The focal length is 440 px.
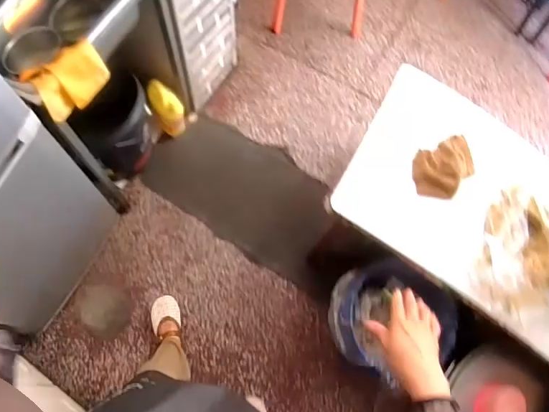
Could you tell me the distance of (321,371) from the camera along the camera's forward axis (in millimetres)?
1353

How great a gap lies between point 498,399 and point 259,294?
818 mm

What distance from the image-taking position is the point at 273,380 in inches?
52.68

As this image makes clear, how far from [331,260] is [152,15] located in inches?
34.82

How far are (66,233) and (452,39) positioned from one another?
73.62 inches

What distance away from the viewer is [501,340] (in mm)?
1163

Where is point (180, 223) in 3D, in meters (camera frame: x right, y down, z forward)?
(-0.318, 0.058, 1.468)

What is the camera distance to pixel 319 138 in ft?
5.311

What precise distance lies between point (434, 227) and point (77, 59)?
88.0cm

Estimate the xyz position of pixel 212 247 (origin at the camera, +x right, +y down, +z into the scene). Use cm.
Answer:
(-21.0, 13.9, 146.9)

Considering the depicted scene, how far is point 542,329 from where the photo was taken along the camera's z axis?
0.924 meters

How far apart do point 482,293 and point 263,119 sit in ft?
3.328

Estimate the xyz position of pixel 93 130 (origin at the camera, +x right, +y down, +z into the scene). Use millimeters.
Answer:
(-625, -279, 1449)

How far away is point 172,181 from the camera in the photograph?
1.610m

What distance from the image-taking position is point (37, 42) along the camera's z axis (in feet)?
3.276

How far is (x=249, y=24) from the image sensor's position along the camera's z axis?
1916 millimetres

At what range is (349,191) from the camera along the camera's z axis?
99.7 cm
